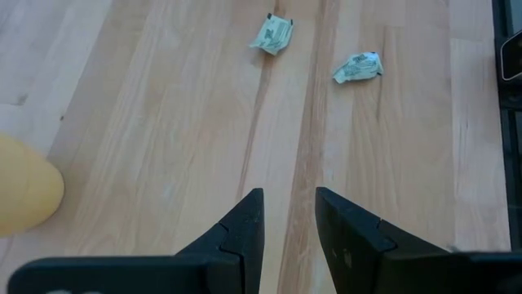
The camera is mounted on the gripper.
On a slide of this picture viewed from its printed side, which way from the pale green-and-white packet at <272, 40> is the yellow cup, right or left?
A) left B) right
A) left

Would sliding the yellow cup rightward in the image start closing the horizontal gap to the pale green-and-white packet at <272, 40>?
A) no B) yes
B) yes

